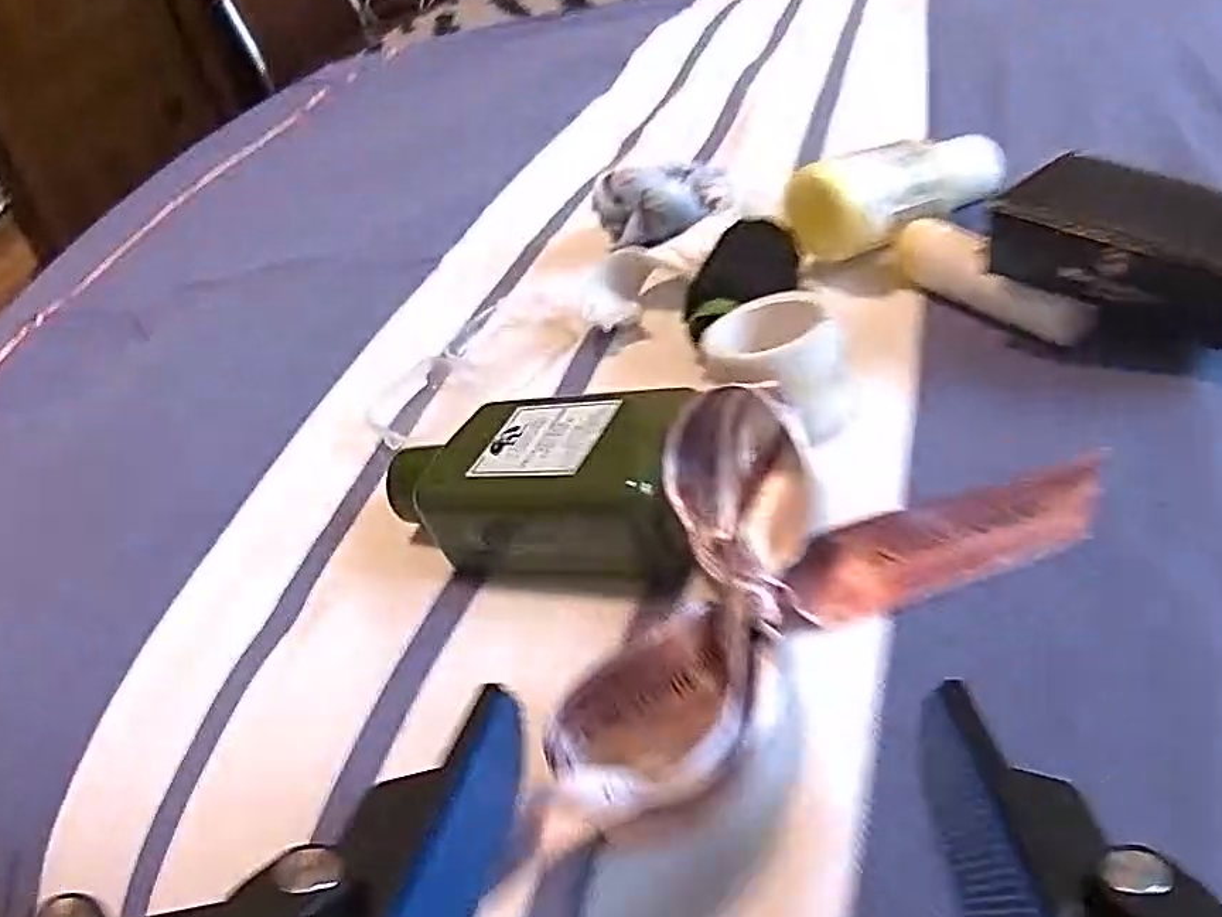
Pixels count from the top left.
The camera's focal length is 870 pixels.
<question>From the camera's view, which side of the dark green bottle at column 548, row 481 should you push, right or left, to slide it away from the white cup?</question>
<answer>right</answer>
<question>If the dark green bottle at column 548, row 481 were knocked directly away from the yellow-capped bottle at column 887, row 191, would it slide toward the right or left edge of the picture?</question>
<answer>left</answer>
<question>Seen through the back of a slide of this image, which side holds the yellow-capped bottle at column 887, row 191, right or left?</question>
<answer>left</answer>
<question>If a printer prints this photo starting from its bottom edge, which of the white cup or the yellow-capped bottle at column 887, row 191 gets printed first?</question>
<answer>the white cup</answer>
